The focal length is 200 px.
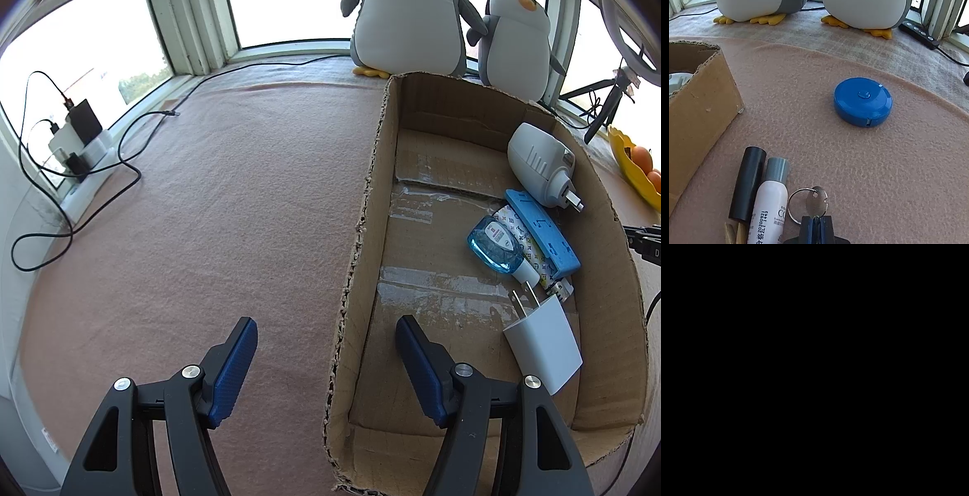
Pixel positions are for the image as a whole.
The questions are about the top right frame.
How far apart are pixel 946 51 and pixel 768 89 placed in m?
0.265

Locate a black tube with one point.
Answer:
[748, 188]

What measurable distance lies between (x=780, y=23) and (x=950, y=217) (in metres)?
0.329

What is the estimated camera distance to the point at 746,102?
18.3 cm

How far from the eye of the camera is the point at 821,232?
9.2cm

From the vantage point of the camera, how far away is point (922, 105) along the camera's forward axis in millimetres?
180

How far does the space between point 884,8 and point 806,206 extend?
25.0 centimetres

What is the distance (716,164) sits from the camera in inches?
5.63

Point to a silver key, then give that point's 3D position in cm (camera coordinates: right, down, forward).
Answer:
(817, 201), at (-0.1, 5.1, 12.3)

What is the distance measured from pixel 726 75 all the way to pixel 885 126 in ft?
0.433

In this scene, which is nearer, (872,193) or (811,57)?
(872,193)

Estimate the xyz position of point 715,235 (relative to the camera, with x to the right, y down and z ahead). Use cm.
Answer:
(-7.2, 7.4, 10.9)

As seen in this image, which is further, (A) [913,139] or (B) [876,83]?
(B) [876,83]

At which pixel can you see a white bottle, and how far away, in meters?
(768, 220), 0.101 meters

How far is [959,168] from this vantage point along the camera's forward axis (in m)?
0.139

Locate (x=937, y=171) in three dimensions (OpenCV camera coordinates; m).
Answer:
(0.094, 0.035, 0.138)

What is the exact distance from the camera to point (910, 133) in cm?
16.0

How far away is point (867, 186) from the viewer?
132mm

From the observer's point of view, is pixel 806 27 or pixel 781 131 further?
pixel 806 27

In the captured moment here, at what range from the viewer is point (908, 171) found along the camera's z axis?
138 mm

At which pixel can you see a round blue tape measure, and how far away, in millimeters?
[863, 103], 162 millimeters
